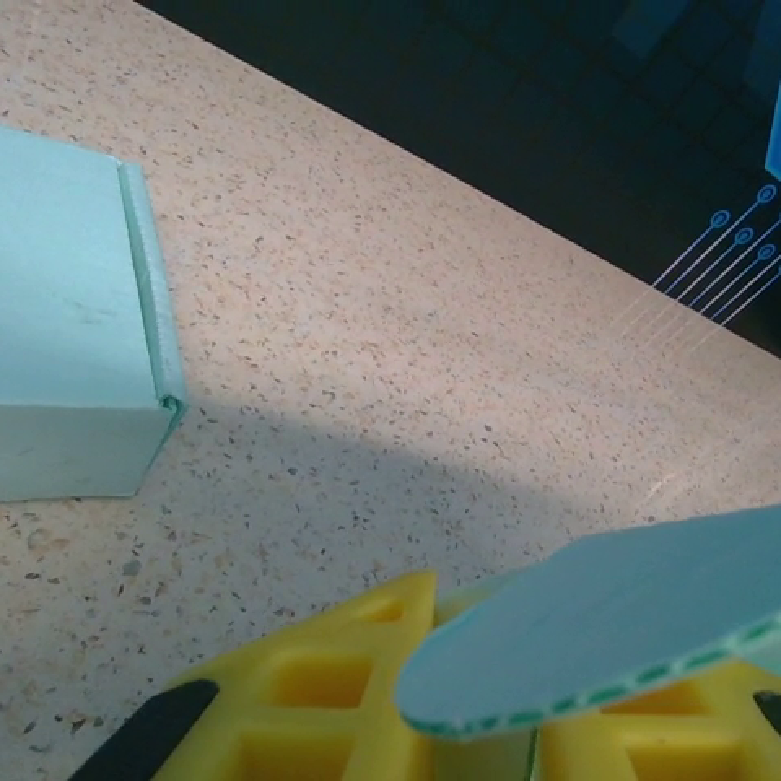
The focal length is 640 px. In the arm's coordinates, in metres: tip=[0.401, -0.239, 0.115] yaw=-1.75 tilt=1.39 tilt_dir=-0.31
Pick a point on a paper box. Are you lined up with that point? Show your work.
Paper box: at (72, 386)
Spot straight below the gripper: below the picture
Gap right in the picture ~ -0.073 m
Gap up in the picture ~ 0.063 m
Picture right, in the arm's axes = (cos(yaw), sin(yaw)) = (cos(-1.75), sin(-1.75)) = (-0.178, -0.984)
Picture up, in the arm's axes = (-sin(yaw), cos(yaw)) = (0.984, -0.178)
Move = gap right * picture right + gap up * picture up = -0.073 * (-0.178, -0.984) + 0.063 * (0.984, -0.178) = (0.075, 0.061) m
Goal = tip + move = (0.401, -0.239) + (0.075, 0.061) = (0.476, -0.178) m
Length of the move = sqrt(0.075**2 + 0.061**2) = 0.097 m
Lined up (within 0.02 m)? 0.097 >= 0.02, so no
